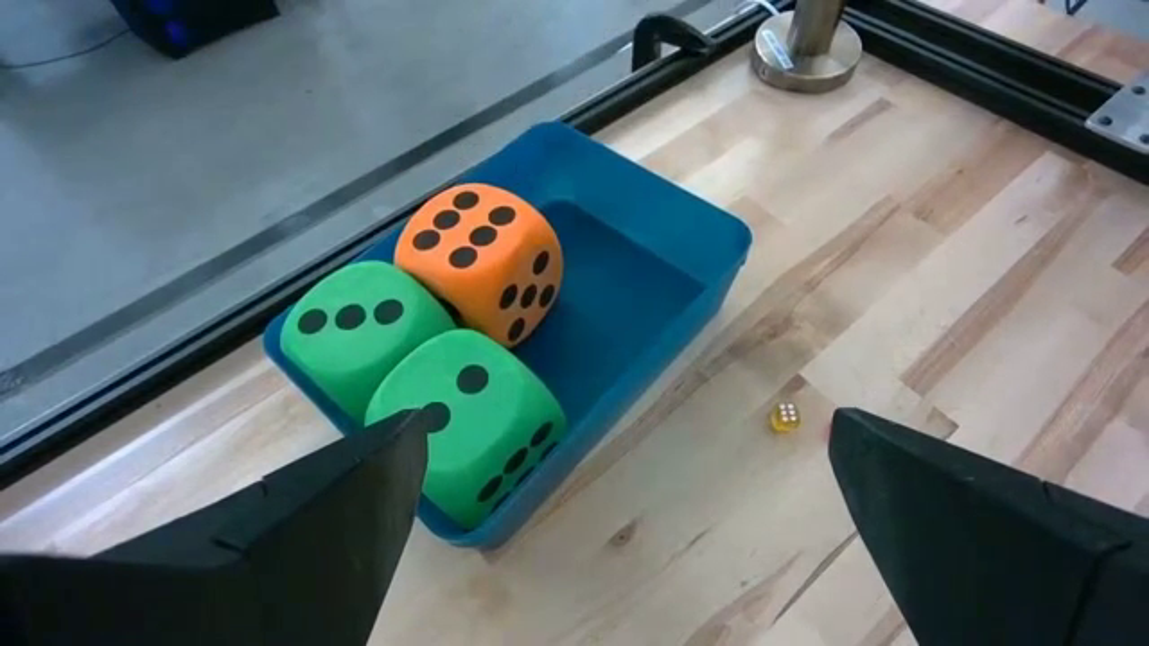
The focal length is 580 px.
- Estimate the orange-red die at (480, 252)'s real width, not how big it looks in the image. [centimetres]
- 10.2 cm
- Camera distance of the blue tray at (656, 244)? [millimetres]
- 431 mm
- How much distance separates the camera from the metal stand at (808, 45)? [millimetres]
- 525 mm
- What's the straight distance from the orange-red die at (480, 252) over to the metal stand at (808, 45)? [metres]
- 0.388 m
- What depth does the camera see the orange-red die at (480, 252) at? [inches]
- 13.4 in
